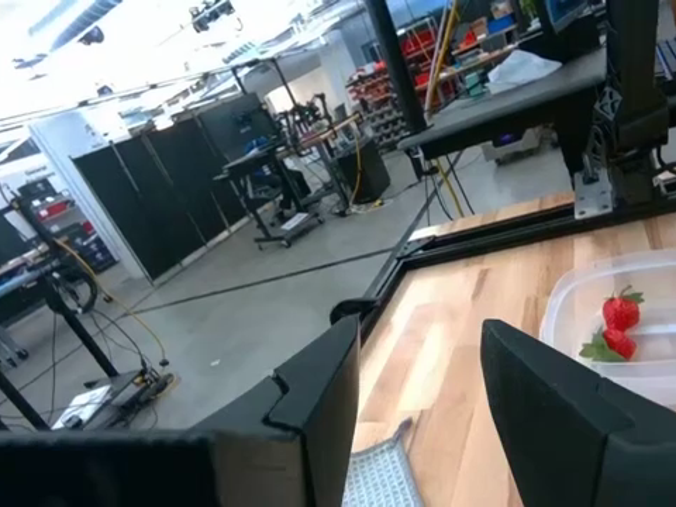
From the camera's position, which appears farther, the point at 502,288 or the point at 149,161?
the point at 149,161

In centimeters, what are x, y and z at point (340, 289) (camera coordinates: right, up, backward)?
(2.3, -26.5, -336.2)

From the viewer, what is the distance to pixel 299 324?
309.2 cm

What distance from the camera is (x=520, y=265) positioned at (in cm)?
73.6

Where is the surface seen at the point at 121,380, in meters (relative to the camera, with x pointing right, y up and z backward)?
(-1.485, -0.883, -3.268)

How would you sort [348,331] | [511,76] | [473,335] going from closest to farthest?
[348,331] → [473,335] → [511,76]

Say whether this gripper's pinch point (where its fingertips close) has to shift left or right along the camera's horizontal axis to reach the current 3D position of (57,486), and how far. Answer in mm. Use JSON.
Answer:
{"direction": "left", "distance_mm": 43}

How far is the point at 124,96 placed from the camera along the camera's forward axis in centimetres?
580.2

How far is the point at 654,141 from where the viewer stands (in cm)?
53.2

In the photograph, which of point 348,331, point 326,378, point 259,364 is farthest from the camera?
point 259,364

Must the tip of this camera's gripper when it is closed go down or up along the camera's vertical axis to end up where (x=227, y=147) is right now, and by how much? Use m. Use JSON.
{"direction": "up", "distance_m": 1.383}

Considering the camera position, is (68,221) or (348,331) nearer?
(348,331)

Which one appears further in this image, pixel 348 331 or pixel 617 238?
pixel 617 238

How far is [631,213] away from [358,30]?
5.861 metres

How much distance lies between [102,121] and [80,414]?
3.905 metres

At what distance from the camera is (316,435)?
0.210 ft

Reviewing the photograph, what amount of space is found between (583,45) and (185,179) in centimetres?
525.8

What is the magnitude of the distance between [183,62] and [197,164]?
1.313 metres

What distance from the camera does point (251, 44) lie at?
6034mm

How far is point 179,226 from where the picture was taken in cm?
579.6

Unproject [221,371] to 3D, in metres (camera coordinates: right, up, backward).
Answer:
(-0.734, -0.753, -2.975)

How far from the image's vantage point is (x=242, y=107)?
19.772ft

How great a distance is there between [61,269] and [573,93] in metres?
3.362

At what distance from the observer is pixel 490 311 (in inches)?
25.75

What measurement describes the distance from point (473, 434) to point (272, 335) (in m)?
2.733

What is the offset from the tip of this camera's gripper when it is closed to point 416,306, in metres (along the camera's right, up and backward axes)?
(0.116, -0.071, -0.670)

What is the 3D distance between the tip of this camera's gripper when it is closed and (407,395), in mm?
496
